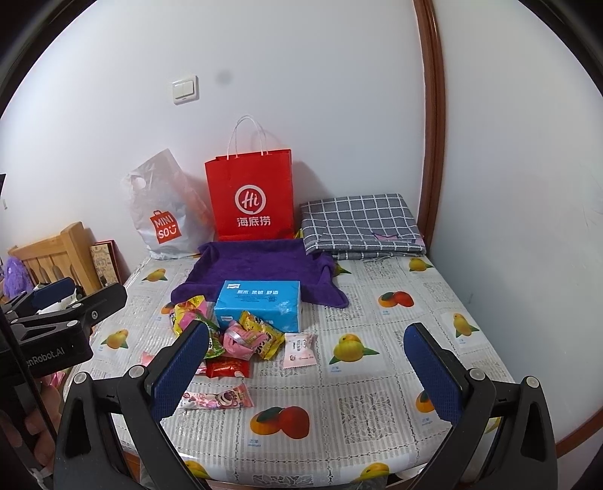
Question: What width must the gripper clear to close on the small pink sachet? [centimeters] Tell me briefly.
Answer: 4.8cm

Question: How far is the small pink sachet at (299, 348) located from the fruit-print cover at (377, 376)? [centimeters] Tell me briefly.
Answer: About 13.6cm, straight-line.

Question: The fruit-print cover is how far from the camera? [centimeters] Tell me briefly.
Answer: Depth: 32.3cm.

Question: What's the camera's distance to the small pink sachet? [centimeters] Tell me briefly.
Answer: Its depth is about 36.2cm.

